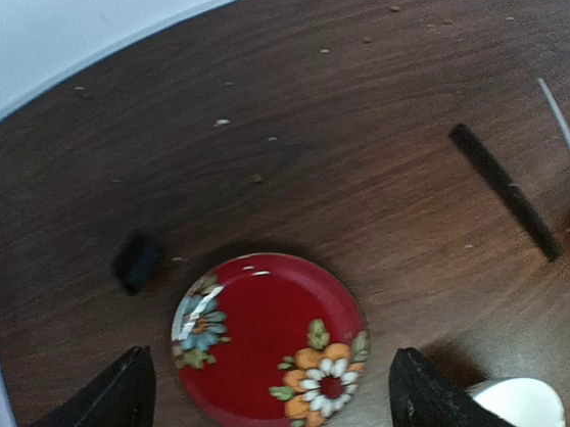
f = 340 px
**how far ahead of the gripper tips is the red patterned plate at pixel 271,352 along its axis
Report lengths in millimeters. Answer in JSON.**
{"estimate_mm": 120}

